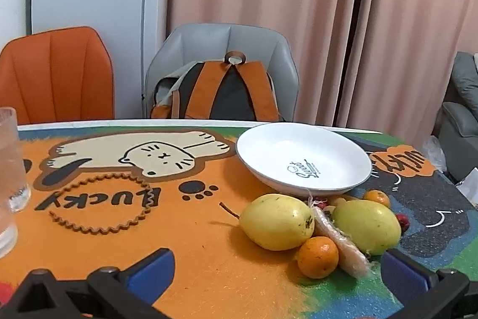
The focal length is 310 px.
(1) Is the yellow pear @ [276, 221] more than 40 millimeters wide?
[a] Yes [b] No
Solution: [a]
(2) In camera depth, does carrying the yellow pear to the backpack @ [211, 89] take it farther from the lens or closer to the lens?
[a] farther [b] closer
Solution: [a]
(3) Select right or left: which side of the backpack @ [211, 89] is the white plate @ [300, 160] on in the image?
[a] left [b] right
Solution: [b]
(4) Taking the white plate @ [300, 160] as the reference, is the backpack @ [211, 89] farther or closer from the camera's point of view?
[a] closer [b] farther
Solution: [b]
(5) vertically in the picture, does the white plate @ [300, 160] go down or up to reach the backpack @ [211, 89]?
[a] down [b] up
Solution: [b]
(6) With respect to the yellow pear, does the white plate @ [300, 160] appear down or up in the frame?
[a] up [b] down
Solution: [a]
